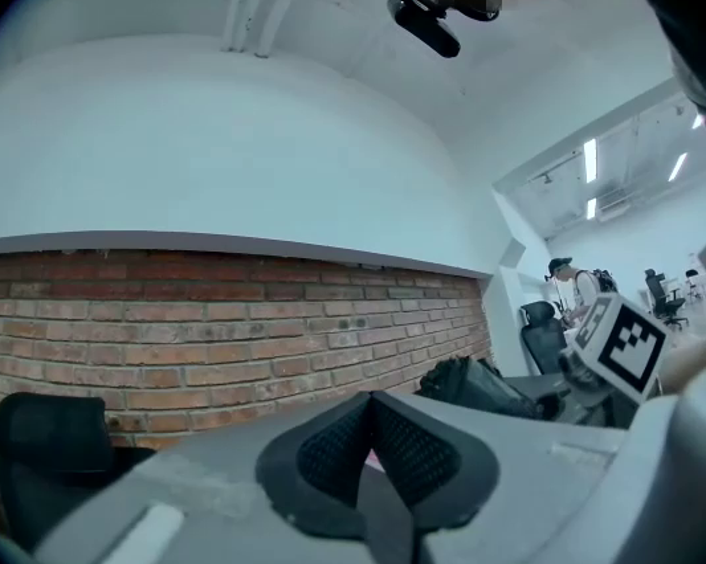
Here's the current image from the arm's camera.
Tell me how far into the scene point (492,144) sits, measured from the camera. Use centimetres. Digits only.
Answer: 122.8
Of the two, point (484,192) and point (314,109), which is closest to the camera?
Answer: point (314,109)
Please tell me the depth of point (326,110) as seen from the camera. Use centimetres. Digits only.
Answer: 81.8
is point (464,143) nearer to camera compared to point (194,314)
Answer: No
